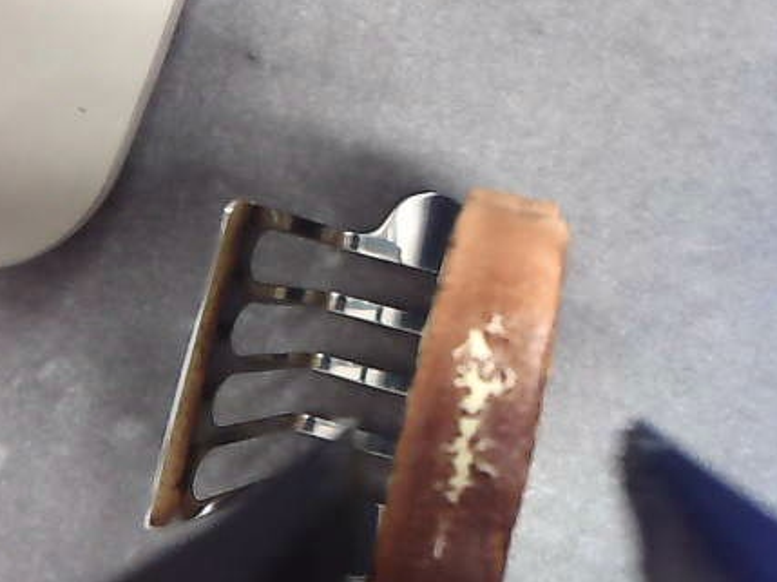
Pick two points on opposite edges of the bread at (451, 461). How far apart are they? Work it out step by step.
True span: about 1.7 cm
Edge pixels: (397, 448), (526, 479)
Span in pixels = sqrt((526 - 397)^2 + (479 - 448)^2) = 133 px
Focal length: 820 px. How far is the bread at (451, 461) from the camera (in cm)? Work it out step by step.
Depth = focal length * true span / span in pixels = 820 * 1.7 / 133 = 10.5 cm
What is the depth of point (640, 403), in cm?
25.0
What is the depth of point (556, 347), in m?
0.25
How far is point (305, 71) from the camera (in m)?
0.26
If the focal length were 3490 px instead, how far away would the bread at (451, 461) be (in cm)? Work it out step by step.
Depth = focal length * true span / span in pixels = 3490 * 1.7 / 133 = 44.6 cm
